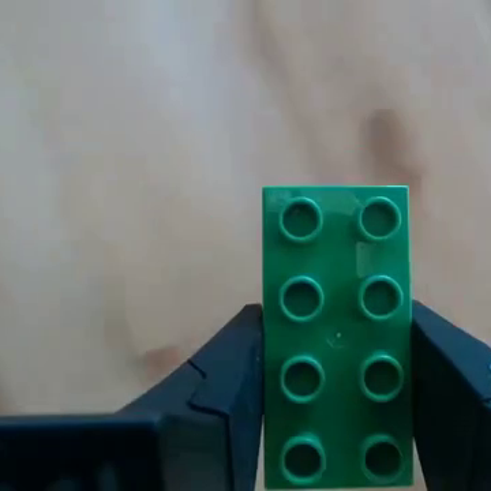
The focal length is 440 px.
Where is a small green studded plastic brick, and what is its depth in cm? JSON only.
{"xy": [337, 291], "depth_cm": 8.7}
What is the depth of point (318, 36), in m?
0.172
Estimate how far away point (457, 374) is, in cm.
6.9
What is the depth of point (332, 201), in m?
0.089
